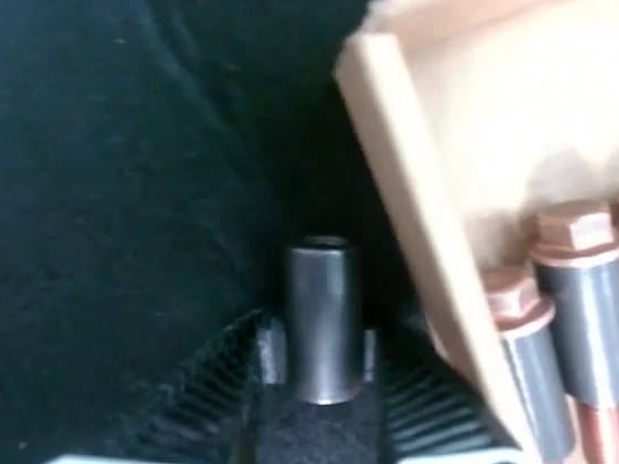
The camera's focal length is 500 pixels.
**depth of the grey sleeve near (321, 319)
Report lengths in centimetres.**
11.0

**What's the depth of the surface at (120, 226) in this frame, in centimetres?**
12.5

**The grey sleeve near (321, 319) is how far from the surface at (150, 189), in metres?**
0.052

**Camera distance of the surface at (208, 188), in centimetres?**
12.4

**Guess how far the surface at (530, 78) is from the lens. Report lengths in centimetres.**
11.9

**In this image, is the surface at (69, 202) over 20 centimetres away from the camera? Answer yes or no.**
no

